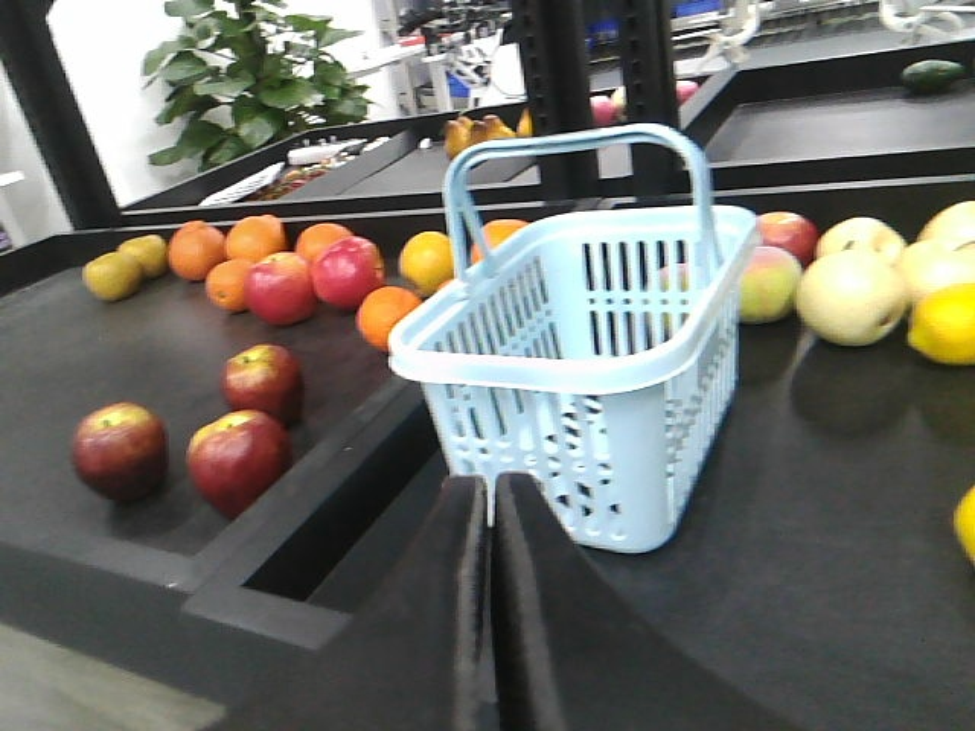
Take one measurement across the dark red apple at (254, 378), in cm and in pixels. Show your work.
Actual size ≈ 7.4 cm
Edges: (225, 373), (304, 389)
Size in the image = sqrt((304 - 225)^2 + (389 - 373)^2) = 81 px
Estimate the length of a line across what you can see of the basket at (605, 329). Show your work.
Actual size ≈ 23.6 cm
Edges: (457, 278), (737, 374)
Size in the image = sqrt((737 - 457)^2 + (374 - 278)^2) = 296 px
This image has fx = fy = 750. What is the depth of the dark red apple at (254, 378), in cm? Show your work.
Distance = focal length * actual size / size in the image = 750 * 7.4 / 81 = 68.5 cm
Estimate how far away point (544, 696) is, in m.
0.063
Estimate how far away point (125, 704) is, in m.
0.496
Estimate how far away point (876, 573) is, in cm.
43.5
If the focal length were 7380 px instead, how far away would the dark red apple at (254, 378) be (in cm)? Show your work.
Distance = focal length * actual size / size in the image = 7380 * 7.4 / 81 = 674.2 cm
